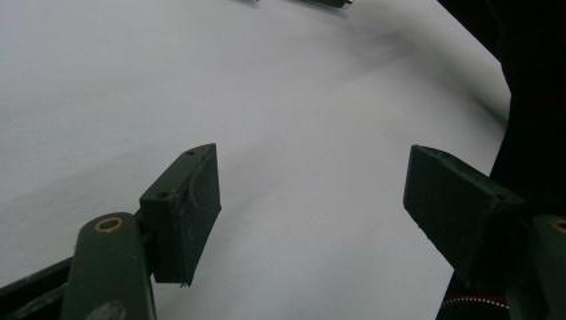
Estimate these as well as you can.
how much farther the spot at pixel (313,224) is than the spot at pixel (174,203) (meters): 0.102
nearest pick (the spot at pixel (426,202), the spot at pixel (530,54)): spot at pixel (426,202)
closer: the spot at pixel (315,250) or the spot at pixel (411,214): spot at pixel (411,214)
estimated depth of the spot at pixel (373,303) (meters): 0.159
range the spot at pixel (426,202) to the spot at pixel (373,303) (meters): 0.092
